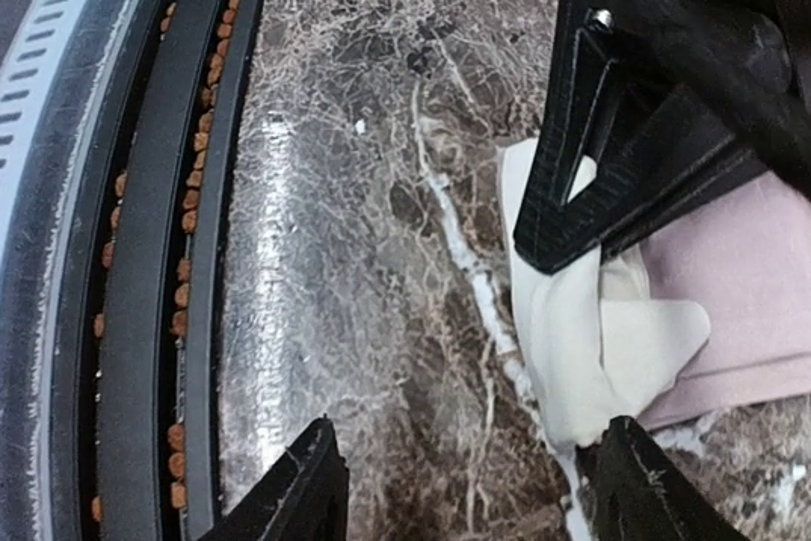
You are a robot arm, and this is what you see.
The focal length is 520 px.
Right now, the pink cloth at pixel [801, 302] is twelve centimetres from the gripper tips.
